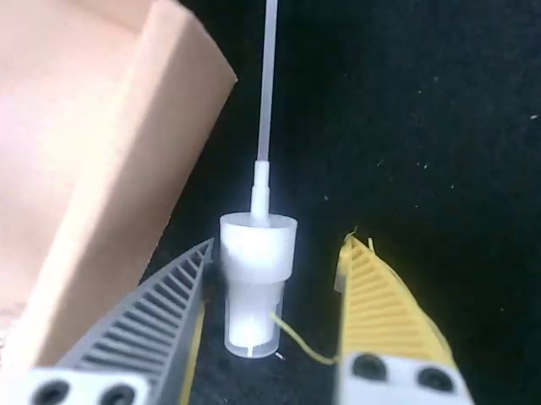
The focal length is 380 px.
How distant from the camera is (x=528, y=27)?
0.114m

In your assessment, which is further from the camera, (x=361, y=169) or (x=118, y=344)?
(x=361, y=169)

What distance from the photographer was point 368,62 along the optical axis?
12.1cm

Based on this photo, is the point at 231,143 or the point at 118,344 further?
the point at 231,143

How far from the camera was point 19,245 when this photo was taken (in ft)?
0.456

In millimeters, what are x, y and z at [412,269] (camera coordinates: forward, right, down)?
(122, 48, 22)

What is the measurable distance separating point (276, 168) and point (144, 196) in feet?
0.143

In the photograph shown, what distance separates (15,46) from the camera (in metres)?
0.136

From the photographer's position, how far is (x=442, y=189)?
11.9cm

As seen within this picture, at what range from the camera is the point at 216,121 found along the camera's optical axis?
0.132 m

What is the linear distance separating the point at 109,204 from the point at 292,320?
0.071m

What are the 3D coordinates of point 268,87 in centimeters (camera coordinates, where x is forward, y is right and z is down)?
(12.5, 0.2, -3.6)

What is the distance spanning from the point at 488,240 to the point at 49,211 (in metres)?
0.146

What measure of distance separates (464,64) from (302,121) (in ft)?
0.168

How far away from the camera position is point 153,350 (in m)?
0.084

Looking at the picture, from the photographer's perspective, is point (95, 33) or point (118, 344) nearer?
point (118, 344)

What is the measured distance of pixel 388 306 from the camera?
0.096 metres
